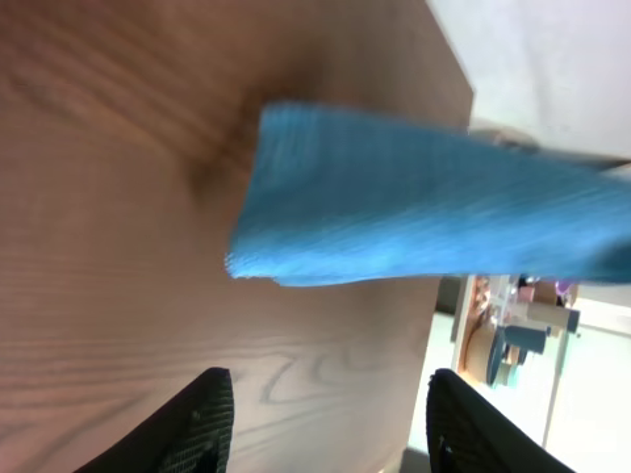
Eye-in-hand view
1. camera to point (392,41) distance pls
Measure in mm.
Depth: 556 millimetres.
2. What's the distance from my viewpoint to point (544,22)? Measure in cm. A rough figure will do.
The depth is 70 centimetres.
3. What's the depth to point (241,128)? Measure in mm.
The camera is 357 millimetres from point (241,128).
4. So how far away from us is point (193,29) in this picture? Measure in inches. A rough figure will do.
I'd estimate 12 inches.
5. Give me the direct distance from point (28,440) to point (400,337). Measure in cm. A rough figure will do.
62 centimetres or so.
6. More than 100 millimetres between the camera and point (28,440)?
Yes.
